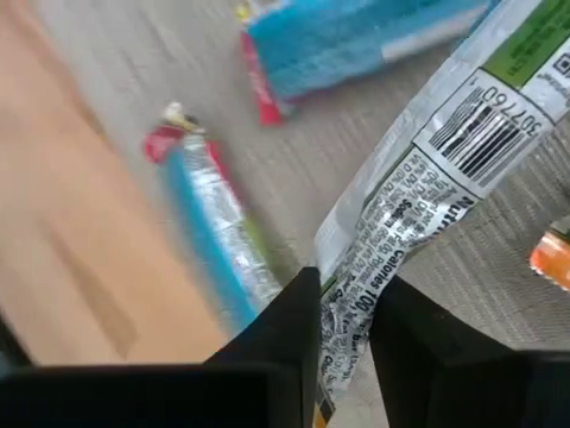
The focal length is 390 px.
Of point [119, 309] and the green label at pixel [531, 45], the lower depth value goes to the green label at pixel [531, 45].
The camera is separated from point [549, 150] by 112 mm.
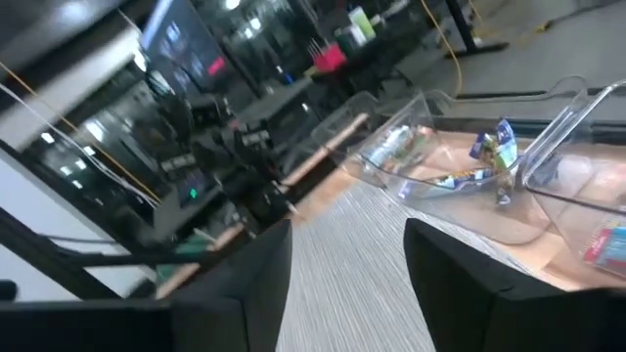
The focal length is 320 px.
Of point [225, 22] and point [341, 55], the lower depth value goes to point [341, 55].
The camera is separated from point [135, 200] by 3347 mm.
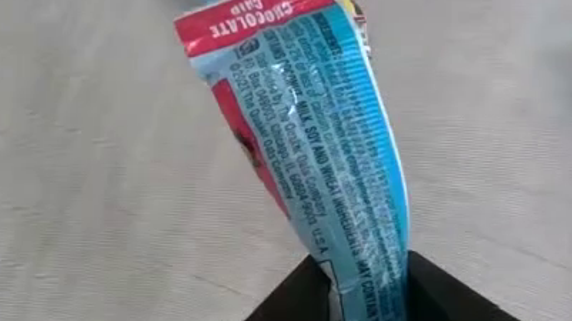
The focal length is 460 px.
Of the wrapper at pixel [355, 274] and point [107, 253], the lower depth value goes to the wrapper at pixel [355, 274].
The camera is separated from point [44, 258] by 169 mm.
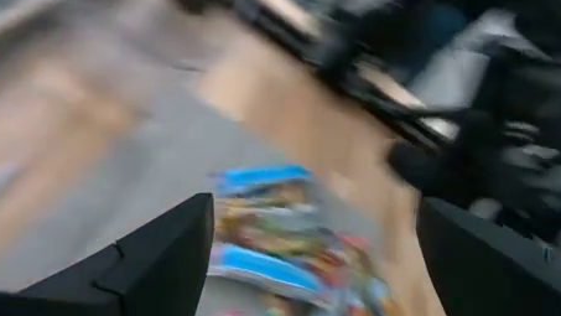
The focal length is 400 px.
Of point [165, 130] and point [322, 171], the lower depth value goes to point [165, 130].
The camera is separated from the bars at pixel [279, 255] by 427 mm.
